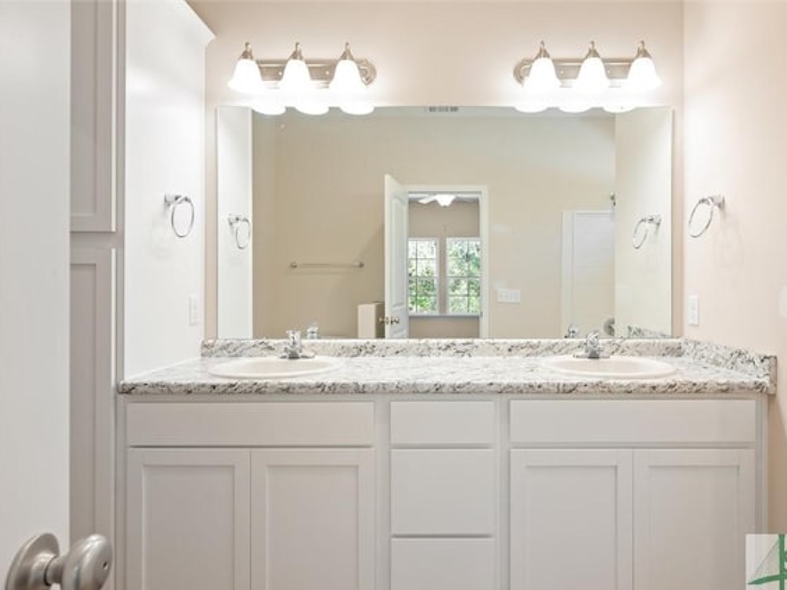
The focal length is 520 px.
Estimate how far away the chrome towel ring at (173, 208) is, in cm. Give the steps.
Edge pixels: (173, 193), (185, 238)
Real size ≈ 17.3 cm
Apparent size = √((185 - 173)² + (238 - 193)²) = 47 px
Distance = focal length · real size / apparent size = 520 · 17.3 / 47 = 191.4 cm
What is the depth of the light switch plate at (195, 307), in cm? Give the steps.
Edge pixels: (195, 293), (195, 326)
Real size ≈ 13.5 cm
Apparent size = 326 - 293 = 33 px
Distance = focal length · real size / apparent size = 520 · 13.5 / 33 = 212.7 cm
